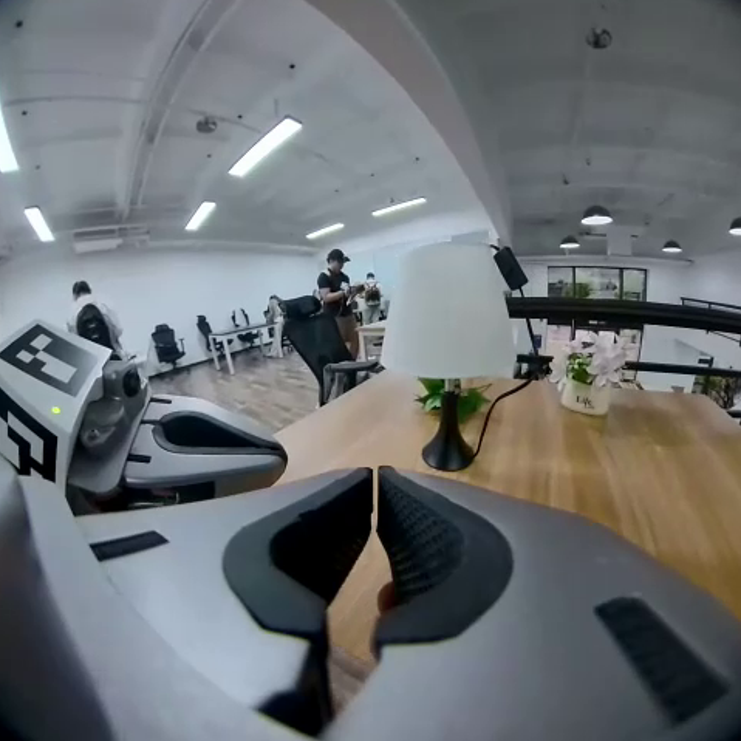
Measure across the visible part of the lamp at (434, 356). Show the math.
True size ≈ 18.8 cm
Opposite edges: (382, 356), (514, 356)
Apparent size = 514 − 382 = 132 px
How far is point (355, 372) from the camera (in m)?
1.23
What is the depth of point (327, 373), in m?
1.45
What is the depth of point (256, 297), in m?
6.12
